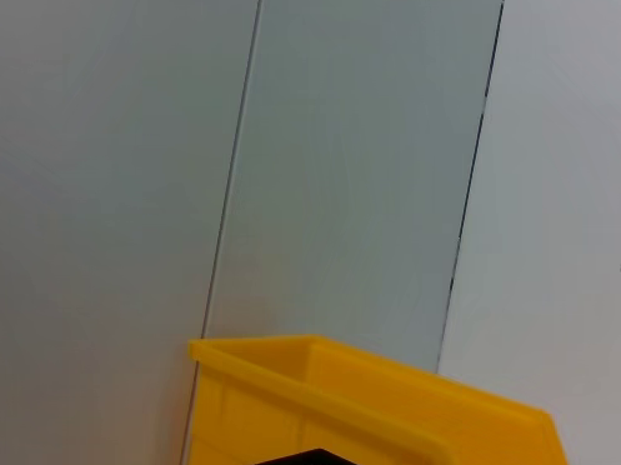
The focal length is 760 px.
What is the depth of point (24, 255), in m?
0.41
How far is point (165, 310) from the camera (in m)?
0.50
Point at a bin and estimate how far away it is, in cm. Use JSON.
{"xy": [374, 394], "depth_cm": 54.6}
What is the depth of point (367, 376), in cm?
55.1
